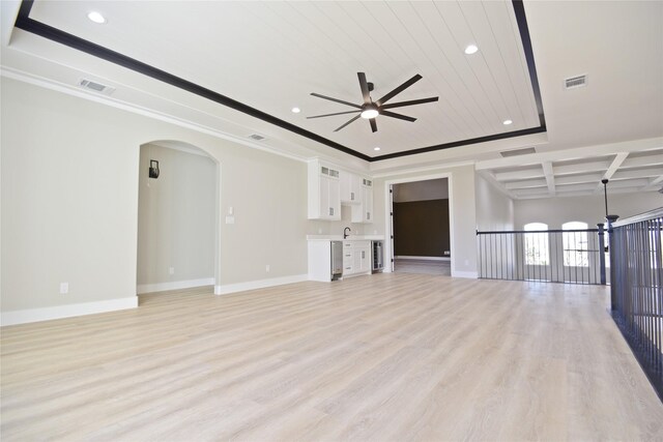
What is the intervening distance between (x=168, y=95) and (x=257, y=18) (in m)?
1.89

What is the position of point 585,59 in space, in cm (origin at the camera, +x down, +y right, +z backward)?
(-166, 262, -319)

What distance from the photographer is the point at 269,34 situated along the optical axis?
3.18 metres

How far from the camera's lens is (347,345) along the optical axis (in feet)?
8.77

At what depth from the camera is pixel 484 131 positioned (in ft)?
19.8

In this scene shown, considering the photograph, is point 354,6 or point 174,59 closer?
point 354,6

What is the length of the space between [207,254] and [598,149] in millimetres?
8045

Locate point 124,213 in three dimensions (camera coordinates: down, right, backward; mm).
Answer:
(-98, -2796, -4195)

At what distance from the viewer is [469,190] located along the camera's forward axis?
283 inches

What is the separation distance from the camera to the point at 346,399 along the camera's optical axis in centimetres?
178

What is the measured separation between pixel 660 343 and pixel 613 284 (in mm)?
2188

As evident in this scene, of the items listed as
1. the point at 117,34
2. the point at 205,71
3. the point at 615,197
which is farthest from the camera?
the point at 615,197

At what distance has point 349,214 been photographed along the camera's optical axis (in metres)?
8.34

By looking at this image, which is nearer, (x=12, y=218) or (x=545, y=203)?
(x=12, y=218)

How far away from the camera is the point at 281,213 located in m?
6.43

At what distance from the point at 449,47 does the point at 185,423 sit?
395 centimetres

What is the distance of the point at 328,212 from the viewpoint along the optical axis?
718 centimetres

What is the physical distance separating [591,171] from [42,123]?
10.5 m

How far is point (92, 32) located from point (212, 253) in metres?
4.26

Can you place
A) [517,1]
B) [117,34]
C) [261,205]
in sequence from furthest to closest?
[261,205] > [117,34] > [517,1]

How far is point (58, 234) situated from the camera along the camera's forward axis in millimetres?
3643

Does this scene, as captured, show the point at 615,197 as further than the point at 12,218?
Yes

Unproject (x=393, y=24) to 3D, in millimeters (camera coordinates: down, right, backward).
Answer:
(-1914, 599, -3016)
